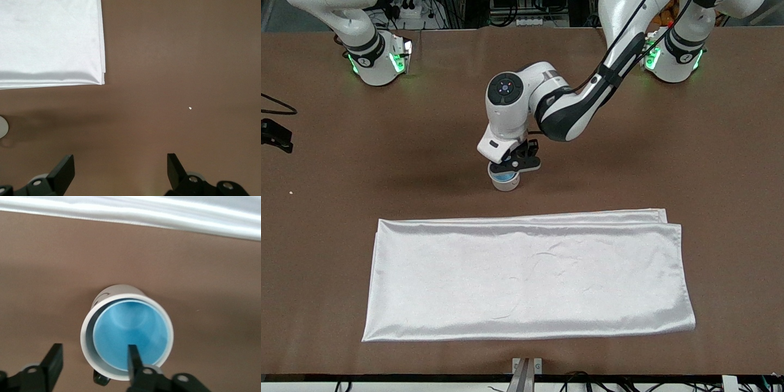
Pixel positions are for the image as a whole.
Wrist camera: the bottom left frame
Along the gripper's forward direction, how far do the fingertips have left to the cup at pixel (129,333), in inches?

3.3 inches forward.

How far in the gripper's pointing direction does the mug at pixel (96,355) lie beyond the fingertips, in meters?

0.028 meters.

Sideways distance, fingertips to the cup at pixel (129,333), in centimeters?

For the cup at pixel (129,333): 4.1 centimeters right.

